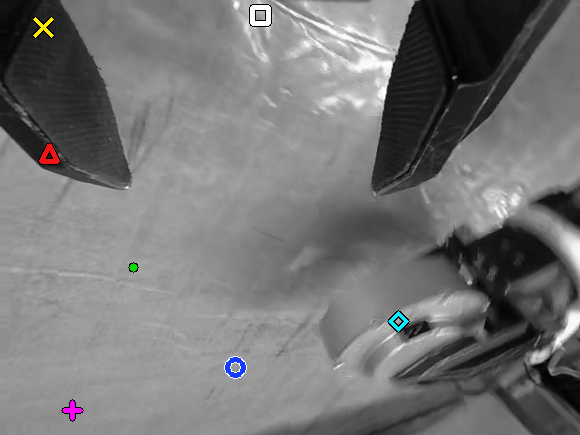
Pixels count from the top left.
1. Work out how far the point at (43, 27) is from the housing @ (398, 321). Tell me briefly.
Looks like 15.2cm.
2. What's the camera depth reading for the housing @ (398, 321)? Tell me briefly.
That's 15.5cm.
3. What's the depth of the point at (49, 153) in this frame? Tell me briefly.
Roughly 7.3cm from the viewpoint.
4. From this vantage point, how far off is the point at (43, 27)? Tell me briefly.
Roughly 6.6cm.
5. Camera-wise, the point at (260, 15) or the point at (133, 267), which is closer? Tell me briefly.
It looks like the point at (260, 15) is nearer.
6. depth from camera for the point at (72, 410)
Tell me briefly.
About 22.5cm from the camera.
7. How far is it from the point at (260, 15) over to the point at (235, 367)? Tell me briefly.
roughly 25.2cm
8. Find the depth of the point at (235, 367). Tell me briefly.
It's roughly 28.6cm from the lens.
